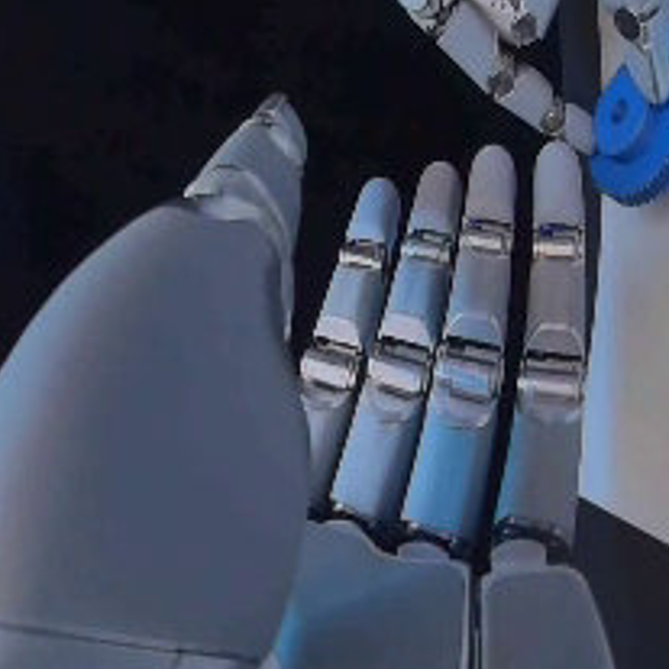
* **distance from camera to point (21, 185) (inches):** 23.8
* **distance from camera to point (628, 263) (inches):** 9.3
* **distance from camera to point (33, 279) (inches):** 23.5
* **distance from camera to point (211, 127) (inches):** 23.7
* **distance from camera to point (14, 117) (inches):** 24.1
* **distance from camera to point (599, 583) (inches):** 8.5
